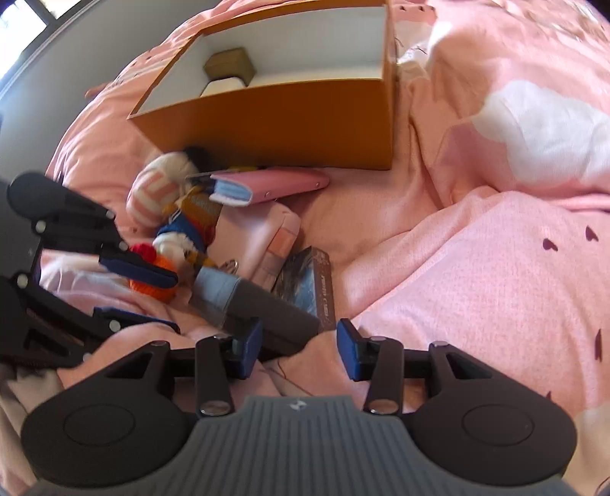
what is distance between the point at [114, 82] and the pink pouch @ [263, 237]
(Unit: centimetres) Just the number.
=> 60.5
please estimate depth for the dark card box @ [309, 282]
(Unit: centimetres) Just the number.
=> 23.4
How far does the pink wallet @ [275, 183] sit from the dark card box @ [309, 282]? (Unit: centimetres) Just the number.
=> 9.2
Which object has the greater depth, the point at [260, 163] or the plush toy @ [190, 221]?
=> point at [260, 163]
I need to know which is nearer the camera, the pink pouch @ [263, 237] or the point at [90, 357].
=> point at [90, 357]
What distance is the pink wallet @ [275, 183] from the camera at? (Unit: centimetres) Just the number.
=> 24.7
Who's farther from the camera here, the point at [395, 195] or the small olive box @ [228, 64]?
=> small olive box @ [228, 64]
